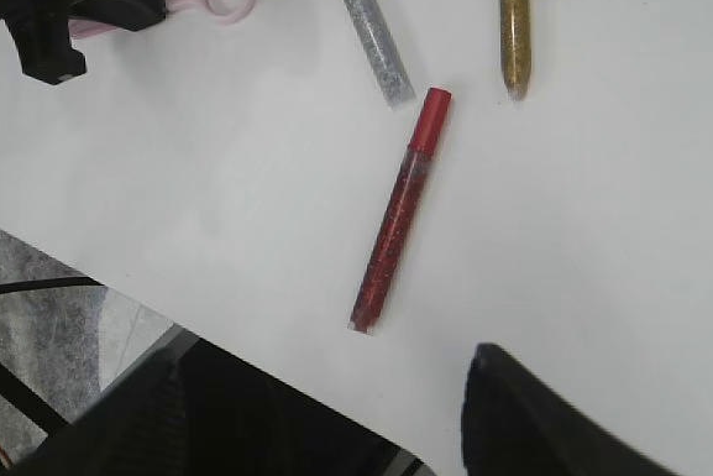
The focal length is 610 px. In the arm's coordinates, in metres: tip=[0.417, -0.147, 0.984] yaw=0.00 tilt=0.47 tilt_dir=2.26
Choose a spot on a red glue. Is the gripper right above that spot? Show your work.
Red glue: at (402, 210)
Going straight down, the gripper lands at: (432, 257)
Offset right in the image ~ -0.015 m
Offset up in the image ~ 0.024 m
Image right, in the arm's axes = (cos(yaw), sin(yaw)) = (cos(0.00), sin(0.00)) = (1.000, 0.000)
Image up, in the arm's axes = (-sin(yaw), cos(yaw)) = (0.000, 1.000)
Move = offset right * image right + offset up * image up = -0.015 * (1.000, 0.000) + 0.024 * (0.000, 1.000) = (-0.015, 0.024) m
Target = tip + move = (0.417, -0.147) + (-0.015, 0.024) = (0.402, -0.123) m
Length of the move = sqrt((-0.015)**2 + 0.024**2) = 0.028 m
Lined up (within 0.02 m)? 0.028 >= 0.02, so no
